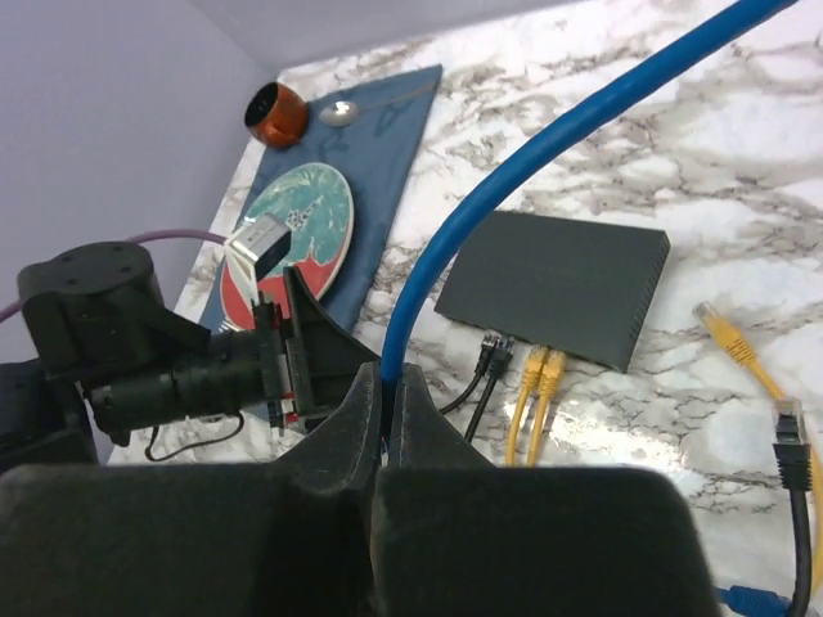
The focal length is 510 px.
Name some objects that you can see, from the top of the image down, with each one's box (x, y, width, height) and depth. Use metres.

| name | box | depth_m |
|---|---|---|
| blue placemat | [201, 66, 241, 266] | 0.573 |
| brown cup | [244, 82, 65, 66] | 0.641 |
| metal spoon | [319, 82, 117, 45] | 0.631 |
| round patterned plate | [220, 162, 134, 167] | 0.599 |
| yellow ethernet cable | [693, 302, 130, 294] | 0.298 |
| yellow ethernet cable | [505, 347, 43, 118] | 0.367 |
| yellow ethernet cable | [527, 350, 39, 117] | 0.361 |

